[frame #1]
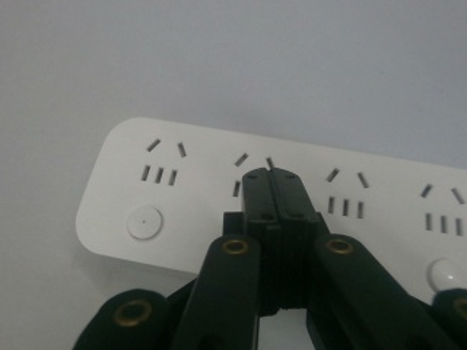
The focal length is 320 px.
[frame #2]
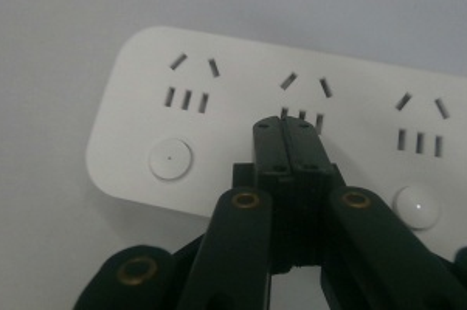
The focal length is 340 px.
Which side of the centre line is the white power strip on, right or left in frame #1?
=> right
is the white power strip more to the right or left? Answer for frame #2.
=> right
